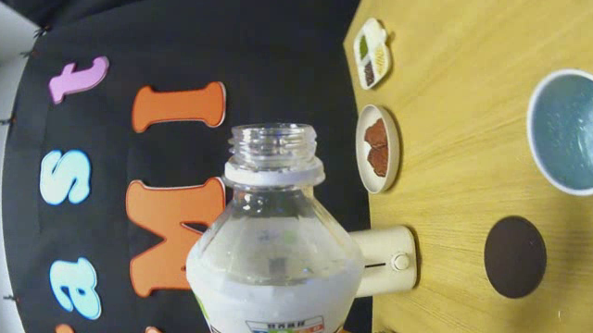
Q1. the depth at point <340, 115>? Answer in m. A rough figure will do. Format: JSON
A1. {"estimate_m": 0.82}

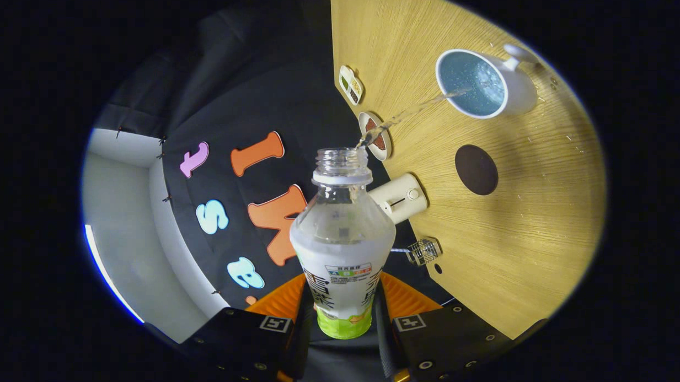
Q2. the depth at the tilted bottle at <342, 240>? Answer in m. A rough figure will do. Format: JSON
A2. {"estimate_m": 0.08}

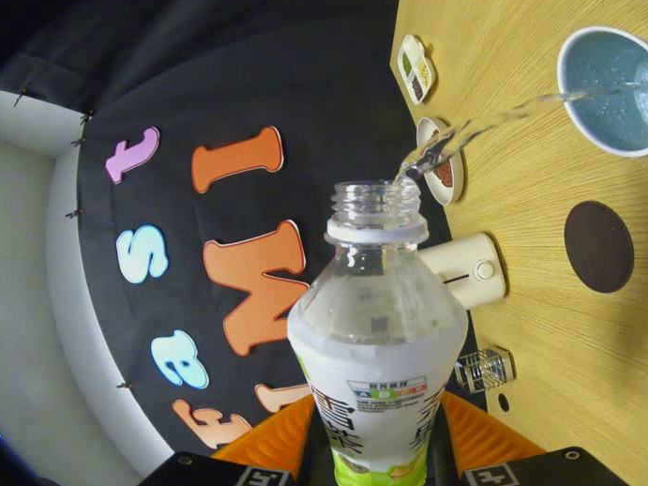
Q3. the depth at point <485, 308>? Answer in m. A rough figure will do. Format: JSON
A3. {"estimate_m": 0.52}

